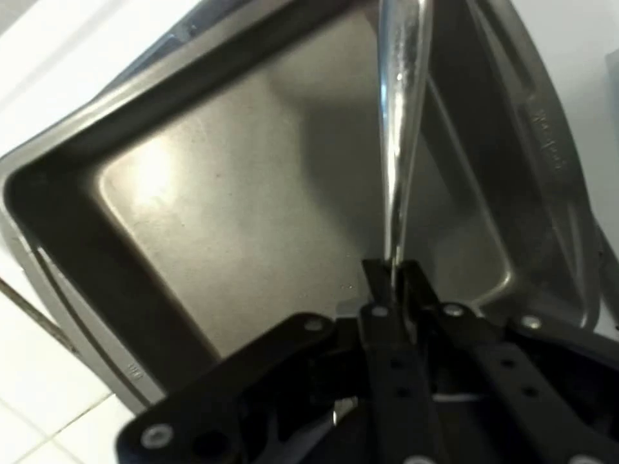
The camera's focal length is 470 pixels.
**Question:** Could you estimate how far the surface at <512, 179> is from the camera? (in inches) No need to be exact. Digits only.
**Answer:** 9

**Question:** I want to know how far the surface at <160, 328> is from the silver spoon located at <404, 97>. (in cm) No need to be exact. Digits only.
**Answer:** 18

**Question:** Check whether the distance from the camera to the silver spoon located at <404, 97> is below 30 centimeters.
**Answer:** Yes.

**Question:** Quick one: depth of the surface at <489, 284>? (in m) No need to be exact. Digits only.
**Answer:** 0.29

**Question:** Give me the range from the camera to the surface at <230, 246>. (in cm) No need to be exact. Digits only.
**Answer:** 27

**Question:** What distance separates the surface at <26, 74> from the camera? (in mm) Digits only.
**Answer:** 244

